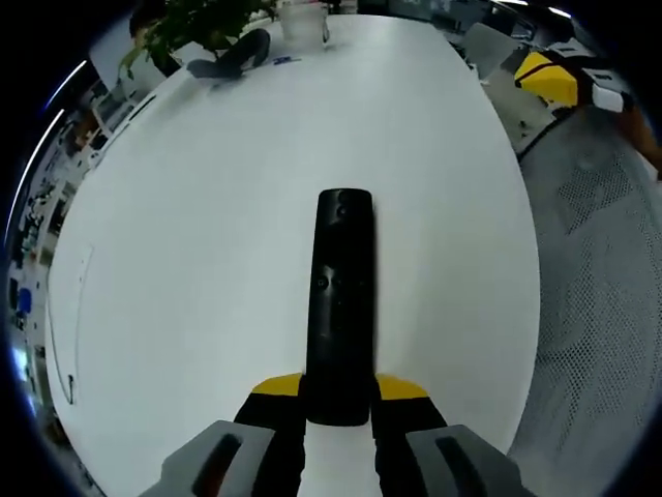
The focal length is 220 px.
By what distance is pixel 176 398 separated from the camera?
119 mm

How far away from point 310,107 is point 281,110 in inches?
1.40

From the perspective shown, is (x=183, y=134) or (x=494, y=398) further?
(x=183, y=134)

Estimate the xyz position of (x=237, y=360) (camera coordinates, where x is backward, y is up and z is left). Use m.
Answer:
(-0.130, -0.067, 0.073)

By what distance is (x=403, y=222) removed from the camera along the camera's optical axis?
0.15m

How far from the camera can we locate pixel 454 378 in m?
0.12

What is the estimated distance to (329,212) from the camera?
0.13 meters

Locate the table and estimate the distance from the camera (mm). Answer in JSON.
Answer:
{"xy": [186, 258], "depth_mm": 155}

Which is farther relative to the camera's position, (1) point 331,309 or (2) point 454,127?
(2) point 454,127

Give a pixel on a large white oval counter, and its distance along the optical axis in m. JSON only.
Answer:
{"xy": [207, 207], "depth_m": 0.169}

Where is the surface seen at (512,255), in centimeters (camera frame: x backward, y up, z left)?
(-14.2, 0.8, -14.1)

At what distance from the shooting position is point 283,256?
15.1 centimetres

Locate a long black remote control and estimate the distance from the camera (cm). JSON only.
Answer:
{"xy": [340, 300], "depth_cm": 11.9}

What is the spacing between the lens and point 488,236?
0.15m

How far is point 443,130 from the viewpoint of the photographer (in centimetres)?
18.7

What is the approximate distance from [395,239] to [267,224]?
0.10 meters

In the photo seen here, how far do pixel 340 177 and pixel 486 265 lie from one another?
0.14 m

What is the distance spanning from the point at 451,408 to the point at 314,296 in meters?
0.12

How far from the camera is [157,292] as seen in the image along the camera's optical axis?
0.15 meters

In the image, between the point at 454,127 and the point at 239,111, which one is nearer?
the point at 454,127
